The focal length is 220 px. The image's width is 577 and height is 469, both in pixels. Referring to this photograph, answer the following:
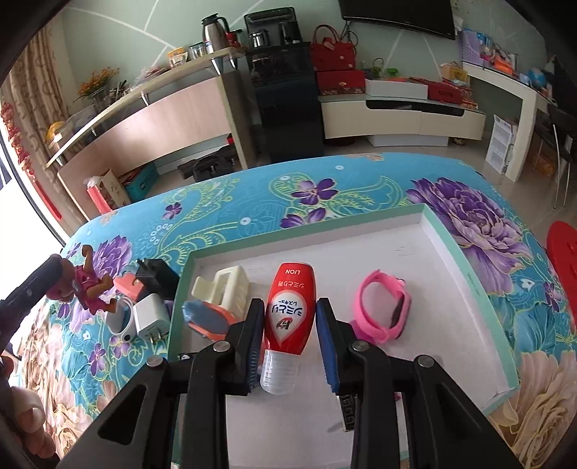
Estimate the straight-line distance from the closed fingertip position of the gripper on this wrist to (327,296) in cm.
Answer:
8.7

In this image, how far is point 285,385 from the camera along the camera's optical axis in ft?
0.33

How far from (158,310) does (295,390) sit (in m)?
0.17

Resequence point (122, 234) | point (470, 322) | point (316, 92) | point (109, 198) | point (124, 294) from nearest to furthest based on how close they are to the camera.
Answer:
1. point (470, 322)
2. point (124, 294)
3. point (122, 234)
4. point (316, 92)
5. point (109, 198)

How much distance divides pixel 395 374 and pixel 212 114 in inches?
57.88

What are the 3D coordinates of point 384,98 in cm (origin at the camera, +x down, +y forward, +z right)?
(-87.7, 98.4, 56.6)

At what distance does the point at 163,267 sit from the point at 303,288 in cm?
18.5

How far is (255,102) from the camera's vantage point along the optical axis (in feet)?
4.02

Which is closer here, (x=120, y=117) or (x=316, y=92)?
(x=316, y=92)

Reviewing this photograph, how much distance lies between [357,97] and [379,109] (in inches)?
5.67

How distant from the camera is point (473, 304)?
0.15m

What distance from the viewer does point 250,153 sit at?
43.79 inches

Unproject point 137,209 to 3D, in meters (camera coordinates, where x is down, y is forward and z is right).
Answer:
(-0.087, 0.405, -0.335)

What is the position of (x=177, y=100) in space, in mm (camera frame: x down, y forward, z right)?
(-914, 1016, -681)

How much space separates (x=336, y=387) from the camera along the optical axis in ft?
0.21

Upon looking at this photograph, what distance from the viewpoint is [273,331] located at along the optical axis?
0.11m

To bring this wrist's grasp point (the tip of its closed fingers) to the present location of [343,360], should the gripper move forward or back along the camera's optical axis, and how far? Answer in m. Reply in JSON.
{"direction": "back", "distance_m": 0.056}

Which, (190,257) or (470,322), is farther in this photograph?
(190,257)

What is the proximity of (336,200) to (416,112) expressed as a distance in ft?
4.14

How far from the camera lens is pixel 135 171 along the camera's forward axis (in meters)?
1.35

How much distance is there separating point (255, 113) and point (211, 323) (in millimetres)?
1485

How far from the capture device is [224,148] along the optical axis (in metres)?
1.26

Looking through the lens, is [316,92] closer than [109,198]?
Yes

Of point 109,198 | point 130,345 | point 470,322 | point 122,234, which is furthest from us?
point 109,198

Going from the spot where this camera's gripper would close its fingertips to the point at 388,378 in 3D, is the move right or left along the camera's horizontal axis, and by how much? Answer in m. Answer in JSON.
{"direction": "right", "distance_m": 0.032}

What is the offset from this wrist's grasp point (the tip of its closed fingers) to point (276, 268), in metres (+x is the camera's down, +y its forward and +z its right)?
(-0.015, 0.111, -0.013)

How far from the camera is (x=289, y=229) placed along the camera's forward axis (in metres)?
0.24
